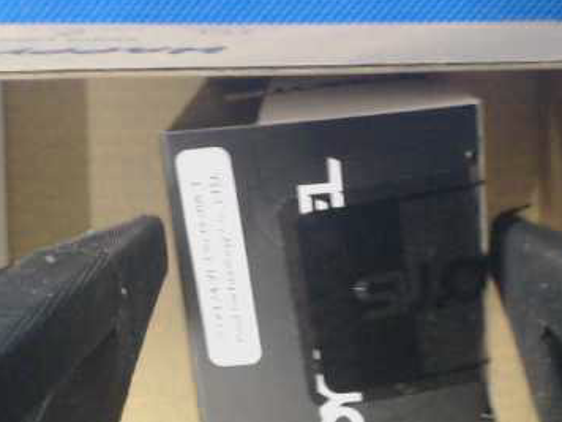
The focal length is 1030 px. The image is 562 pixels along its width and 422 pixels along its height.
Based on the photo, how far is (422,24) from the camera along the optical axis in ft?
0.623

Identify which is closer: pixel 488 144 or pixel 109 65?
pixel 109 65

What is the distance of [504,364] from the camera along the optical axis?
0.215m

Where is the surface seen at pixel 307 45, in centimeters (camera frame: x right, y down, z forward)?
(0.4, -2.7, 17.1)

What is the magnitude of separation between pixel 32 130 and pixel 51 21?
2.1 centimetres

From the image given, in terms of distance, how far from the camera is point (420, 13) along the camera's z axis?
193 millimetres

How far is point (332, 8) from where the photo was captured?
194 mm

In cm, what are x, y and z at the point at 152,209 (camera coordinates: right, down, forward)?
(-2.5, 0.0, 20.3)

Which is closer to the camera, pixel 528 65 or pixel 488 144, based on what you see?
pixel 528 65

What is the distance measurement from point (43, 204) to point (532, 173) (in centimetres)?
9.5

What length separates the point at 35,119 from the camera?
0.650 feet

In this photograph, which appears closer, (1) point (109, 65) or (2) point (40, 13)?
(1) point (109, 65)

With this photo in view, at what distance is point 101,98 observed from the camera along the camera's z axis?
0.647 feet

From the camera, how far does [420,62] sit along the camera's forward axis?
0.502 ft

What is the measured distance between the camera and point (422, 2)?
0.633ft

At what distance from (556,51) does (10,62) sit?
0.075 meters

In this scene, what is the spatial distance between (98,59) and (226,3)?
0.057 m
